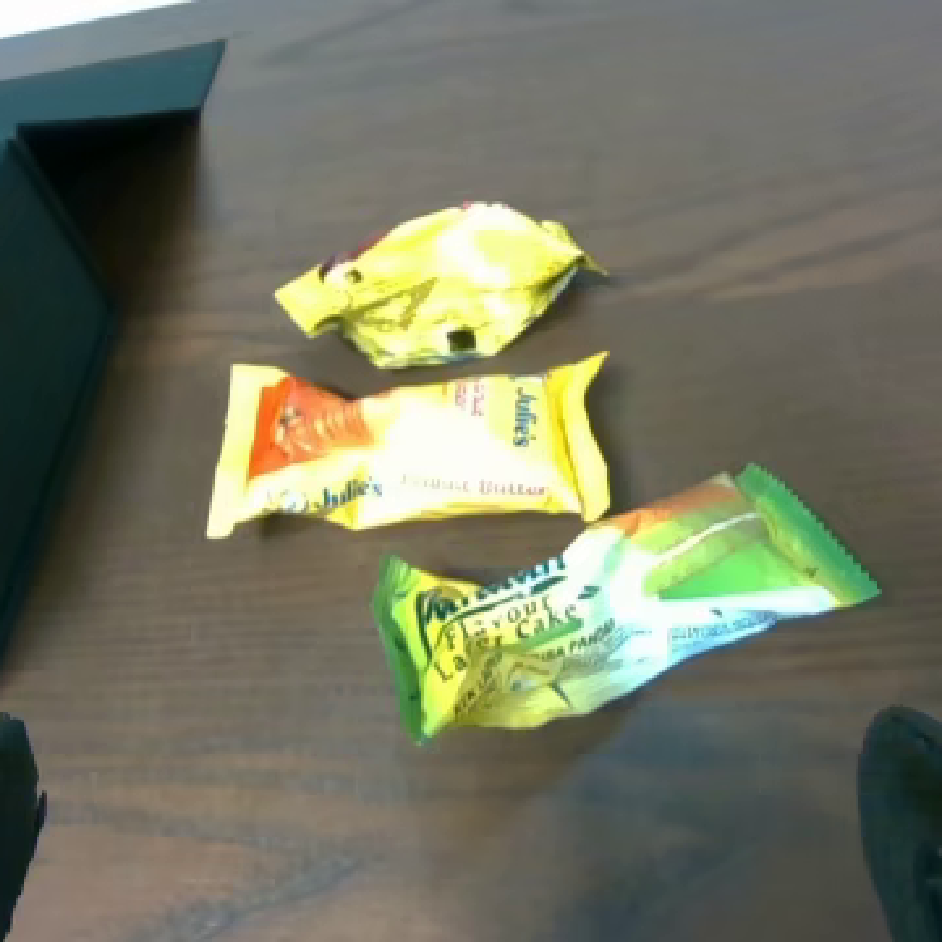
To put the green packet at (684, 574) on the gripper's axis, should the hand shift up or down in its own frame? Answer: Shift down.
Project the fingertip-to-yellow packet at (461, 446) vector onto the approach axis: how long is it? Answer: 16.1 centimetres from the fingertips.
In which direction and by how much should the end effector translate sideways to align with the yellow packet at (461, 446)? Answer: 0.7 centimetres right, roughly.
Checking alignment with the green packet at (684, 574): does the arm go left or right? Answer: Looks like right.
